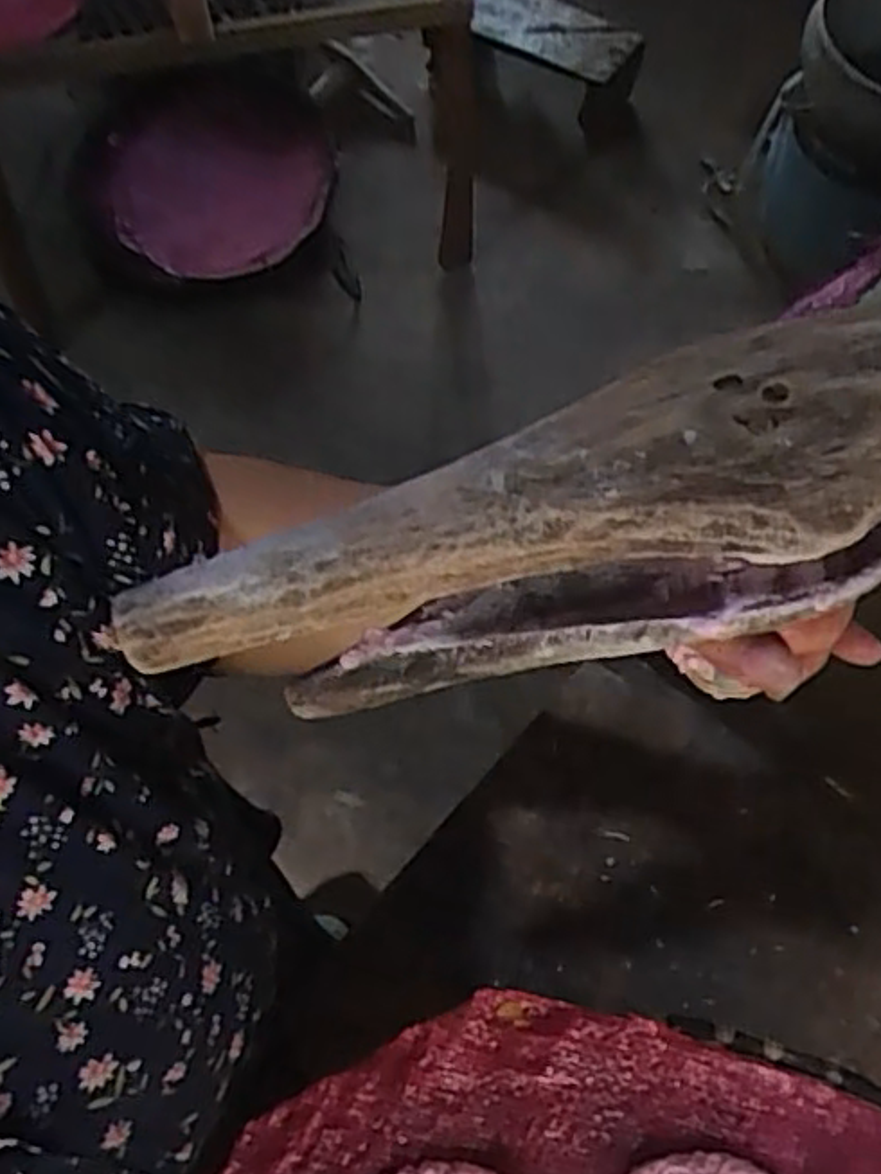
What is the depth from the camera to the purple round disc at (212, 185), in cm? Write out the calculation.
Edge pixels: (92, 179), (334, 179)
Actual span across the view ≈ 39.5 cm
Apparent span = 334 - 92 = 242 px
Focal length ≈ 1010 px
Distance = focal length · actual span / apparent span = 1010 · 39.5 / 242 = 164.9 cm
